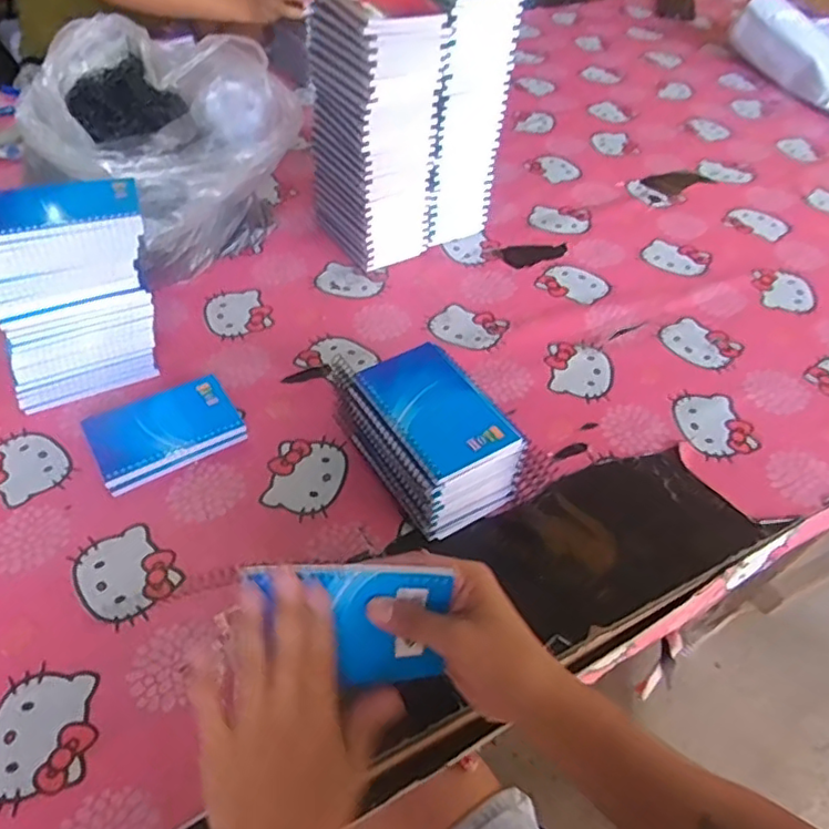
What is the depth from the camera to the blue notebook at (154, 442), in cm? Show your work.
Edges: (95, 460), (233, 402)
Real span across the view ≈ 13.9 cm
Span in pixels = sqrt((233 - 95)^2 + (460 - 402)^2) = 150 px
Focal length ≈ 660 px
Depth = focal length * real span / span in pixels = 660 * 13.9 / 150 = 61.2 cm
